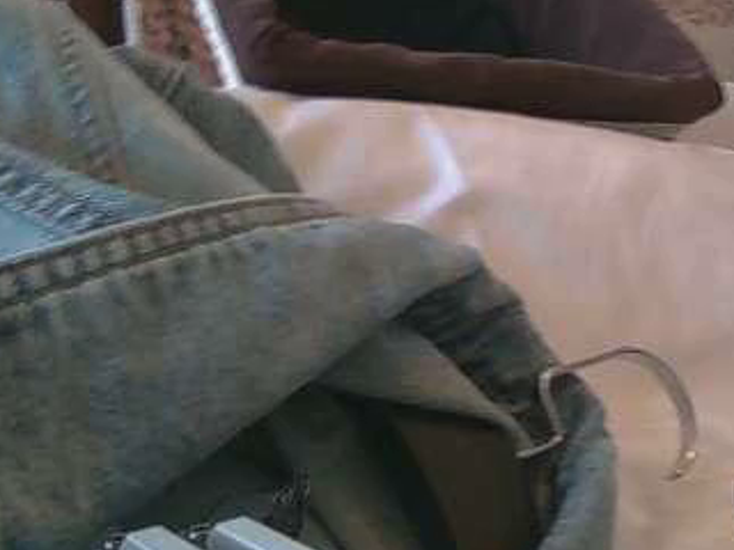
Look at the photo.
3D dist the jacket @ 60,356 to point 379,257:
9 cm
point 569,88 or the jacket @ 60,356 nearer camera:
the jacket @ 60,356
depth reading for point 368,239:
25 cm
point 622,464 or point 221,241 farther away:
point 622,464
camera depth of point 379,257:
25 cm
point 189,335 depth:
22 cm
